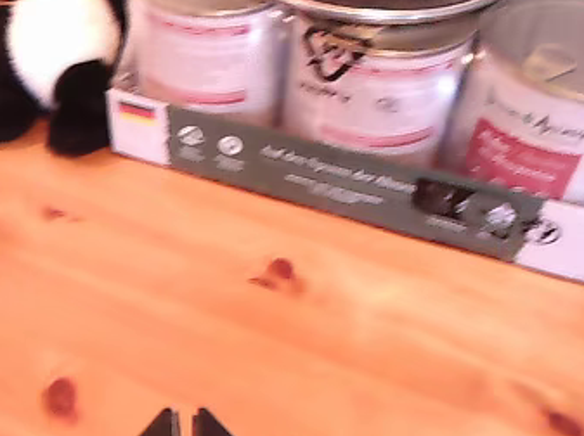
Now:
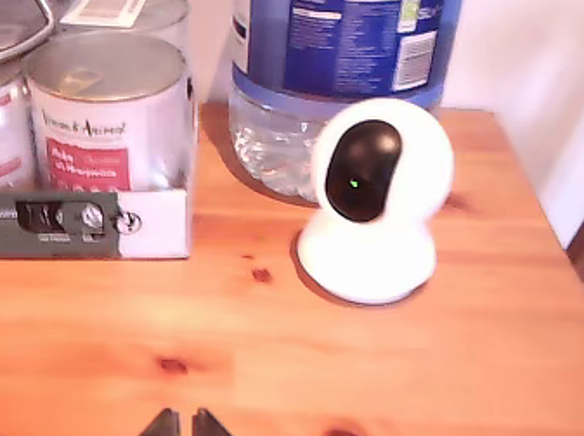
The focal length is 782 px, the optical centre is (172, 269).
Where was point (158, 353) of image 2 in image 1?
[547, 405]
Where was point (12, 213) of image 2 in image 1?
[410, 188]
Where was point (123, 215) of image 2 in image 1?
[541, 223]
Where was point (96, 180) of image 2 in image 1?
[524, 179]
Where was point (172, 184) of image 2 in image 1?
out of view
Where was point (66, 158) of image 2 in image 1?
[498, 146]
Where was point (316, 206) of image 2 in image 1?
out of view
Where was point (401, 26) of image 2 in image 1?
out of view
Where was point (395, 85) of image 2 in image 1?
out of view
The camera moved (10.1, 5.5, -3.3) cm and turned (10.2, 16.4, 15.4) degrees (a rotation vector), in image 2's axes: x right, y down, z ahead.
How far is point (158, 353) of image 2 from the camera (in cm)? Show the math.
Match in image 1: (547, 405)
Lens distortion: small
Corrected for the turn = (547, 405) rotated by (-10.2, -16.4, -15.4) degrees = (347, 462)
Parallax in x = 347 − 158 = 189 px
Pixels from centre = 347 − 172 = 175 px
Depth = (focal length × move right − pixels from centre × move ahead) ÷ parallax = (782 × 10.1 − 175 × (-3.3)) ÷ 189 = (7898.2 − (-577.5)) ÷ 189 = 8475.7 ÷ 189 = 44.8 cm
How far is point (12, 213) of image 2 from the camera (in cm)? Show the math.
Match in image 1: (410, 188)
Lens distortion: small
Corrected for the turn = (410, 188) rotated by (-10.2, -16.4, -15.4) degrees = (170, 299)
Parallax in x = 170 − 12 = 158 px
Pixels from centre = 170 − 172 = -2 px
Depth = (focal length × move right − pixels from centre × move ahead) ÷ parallax = (782 × 10.1 − (-2) × (-3.3)) ÷ 158 = (7898.2 − 6.6) ÷ 158 = 7891.6 ÷ 158 = 49.9 cm
